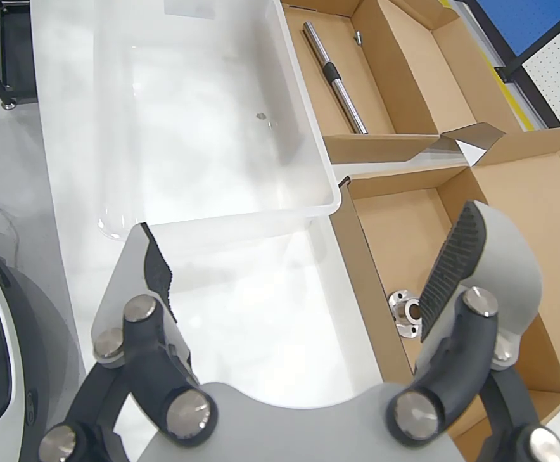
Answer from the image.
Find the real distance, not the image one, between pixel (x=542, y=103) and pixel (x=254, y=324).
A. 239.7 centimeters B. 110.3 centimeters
A
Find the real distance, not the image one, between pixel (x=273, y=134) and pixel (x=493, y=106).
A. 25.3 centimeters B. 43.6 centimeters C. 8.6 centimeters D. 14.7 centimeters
B
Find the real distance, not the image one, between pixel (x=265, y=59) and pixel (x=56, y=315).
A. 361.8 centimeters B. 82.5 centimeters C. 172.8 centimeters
B
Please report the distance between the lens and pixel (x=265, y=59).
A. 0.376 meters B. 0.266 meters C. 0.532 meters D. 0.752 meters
A
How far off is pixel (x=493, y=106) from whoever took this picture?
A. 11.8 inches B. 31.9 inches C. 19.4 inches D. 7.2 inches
C
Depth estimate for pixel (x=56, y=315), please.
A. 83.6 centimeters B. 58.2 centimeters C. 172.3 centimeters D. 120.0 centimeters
A
